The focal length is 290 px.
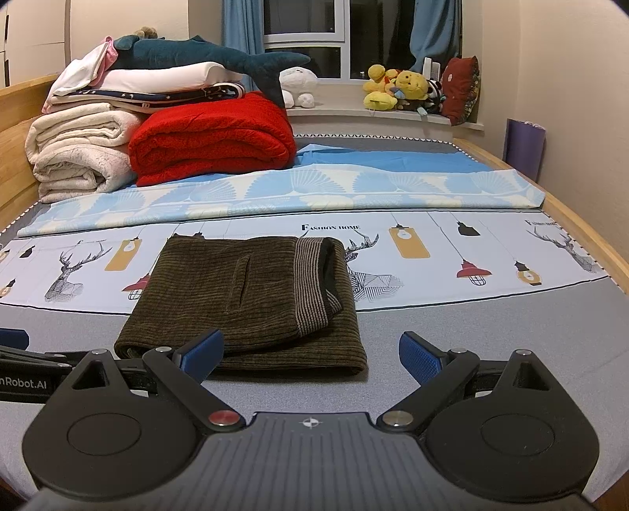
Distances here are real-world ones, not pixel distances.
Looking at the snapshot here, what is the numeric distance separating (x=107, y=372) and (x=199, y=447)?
4.2 centimetres

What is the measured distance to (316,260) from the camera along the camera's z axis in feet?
1.261

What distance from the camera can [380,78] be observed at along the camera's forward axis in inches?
51.53

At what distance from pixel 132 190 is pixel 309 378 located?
2.968 ft

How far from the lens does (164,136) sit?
0.788m

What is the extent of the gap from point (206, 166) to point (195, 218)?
0.297 meters

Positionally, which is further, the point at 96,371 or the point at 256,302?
the point at 256,302

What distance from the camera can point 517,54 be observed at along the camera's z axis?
0.947 m

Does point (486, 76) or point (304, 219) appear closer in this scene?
point (304, 219)

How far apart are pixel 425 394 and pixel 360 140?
52.11 inches

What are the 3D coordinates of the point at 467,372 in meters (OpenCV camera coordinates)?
(0.045, 0.032, 0.073)

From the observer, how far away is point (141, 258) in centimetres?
54.7

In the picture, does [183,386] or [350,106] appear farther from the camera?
[350,106]

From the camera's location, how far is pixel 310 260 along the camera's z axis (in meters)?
0.387

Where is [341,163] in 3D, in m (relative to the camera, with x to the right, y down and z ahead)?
(0.098, -0.343, 0.951)

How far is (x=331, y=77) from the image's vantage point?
74.45 inches

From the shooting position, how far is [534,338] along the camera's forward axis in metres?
0.352
